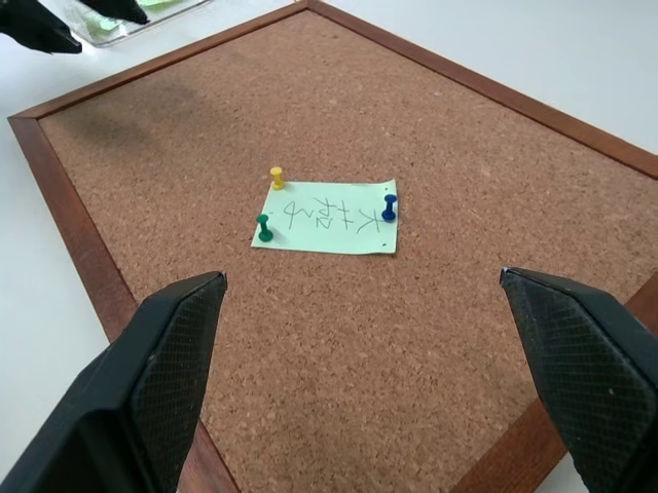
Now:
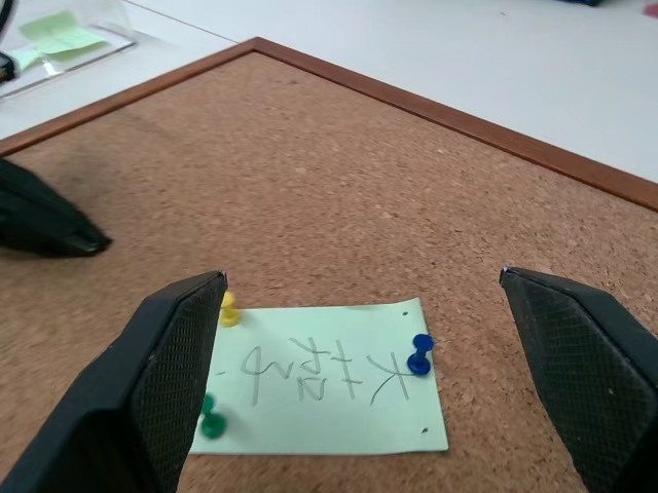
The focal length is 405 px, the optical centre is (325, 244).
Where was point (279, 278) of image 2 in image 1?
[310, 166]
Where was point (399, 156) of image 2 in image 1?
[405, 96]
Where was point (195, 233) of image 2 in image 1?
[258, 138]
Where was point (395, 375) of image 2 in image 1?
[373, 220]
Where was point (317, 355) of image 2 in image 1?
[328, 207]
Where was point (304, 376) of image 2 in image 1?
[320, 216]
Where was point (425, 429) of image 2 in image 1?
[384, 244]
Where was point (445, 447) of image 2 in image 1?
[393, 251]
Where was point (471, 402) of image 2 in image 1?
[416, 236]
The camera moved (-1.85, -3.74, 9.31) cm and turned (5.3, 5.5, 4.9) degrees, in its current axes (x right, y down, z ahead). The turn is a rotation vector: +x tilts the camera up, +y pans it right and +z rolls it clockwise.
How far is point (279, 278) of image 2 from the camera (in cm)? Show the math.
Same point in image 1: (310, 166)
Lens distortion: small
Without the rotation = (310, 166) rotated by (-5.3, -5.5, -4.9) degrees = (266, 207)
Shift in y = 207 - 278 = -71 px
Pixels from centre = 207 - 244 = -37 px
Depth = (focal length * move down - pixels from centre * move ahead) / shift = (405 * (-3.74) - (-37) * 9.31) / (-71) = (-1514.7 - (-344.47)) / (-71) = -1170.23 / (-71) = 16.5 cm
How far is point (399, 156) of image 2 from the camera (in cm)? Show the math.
Same point in image 1: (405, 96)
Lens distortion: small
Without the rotation = (405, 96) rotated by (-5.3, -5.5, -4.9) degrees = (353, 134)
Shift in x = 353 - 399 = -46 px
Pixels from centre = 353 - 325 = 28 px
Depth = (focal length * move right - pixels from centre * move ahead) / shift = (405 * (-1.85) - 28 * 9.31) / (-46) = (-749.25 - 260.68) / (-46) = -1009.93 / (-46) = 22.0 cm
